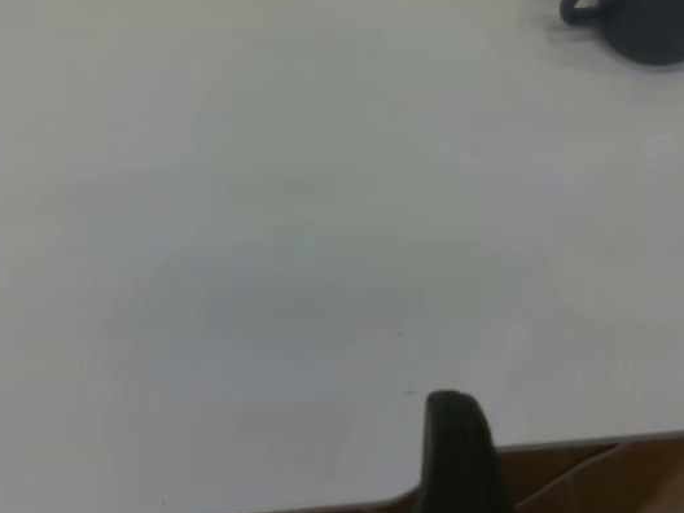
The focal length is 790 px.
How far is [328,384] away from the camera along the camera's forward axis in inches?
18.41

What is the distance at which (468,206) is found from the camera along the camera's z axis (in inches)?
20.64

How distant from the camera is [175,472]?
1.451 ft

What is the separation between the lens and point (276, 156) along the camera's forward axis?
536 millimetres

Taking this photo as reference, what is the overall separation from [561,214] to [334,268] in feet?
0.504

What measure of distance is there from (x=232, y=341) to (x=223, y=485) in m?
0.084

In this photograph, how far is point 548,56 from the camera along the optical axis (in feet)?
1.913

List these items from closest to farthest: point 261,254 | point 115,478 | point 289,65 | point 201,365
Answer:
1. point 115,478
2. point 201,365
3. point 261,254
4. point 289,65

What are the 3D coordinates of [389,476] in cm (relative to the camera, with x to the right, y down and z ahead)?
(2.7, 12.4, 44.6)

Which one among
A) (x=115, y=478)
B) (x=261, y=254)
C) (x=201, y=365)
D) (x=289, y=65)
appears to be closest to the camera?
(x=115, y=478)

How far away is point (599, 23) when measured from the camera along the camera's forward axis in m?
0.589

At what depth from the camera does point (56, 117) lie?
54.4cm

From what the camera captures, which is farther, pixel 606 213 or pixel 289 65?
pixel 289 65

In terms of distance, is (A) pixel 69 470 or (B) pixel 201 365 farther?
(B) pixel 201 365

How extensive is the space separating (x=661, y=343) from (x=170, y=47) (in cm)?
38.6

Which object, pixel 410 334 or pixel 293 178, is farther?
pixel 293 178

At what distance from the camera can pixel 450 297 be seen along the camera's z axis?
19.48 inches

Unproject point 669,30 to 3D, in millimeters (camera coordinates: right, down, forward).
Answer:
(222, -154, 552)

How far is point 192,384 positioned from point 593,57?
14.47 inches

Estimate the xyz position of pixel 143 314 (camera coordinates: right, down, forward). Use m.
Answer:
(-0.121, 0.035, 0.482)

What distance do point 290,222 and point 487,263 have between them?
12.9 cm

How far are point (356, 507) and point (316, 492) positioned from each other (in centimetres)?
2.4

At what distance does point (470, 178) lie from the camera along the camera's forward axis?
53.4 centimetres
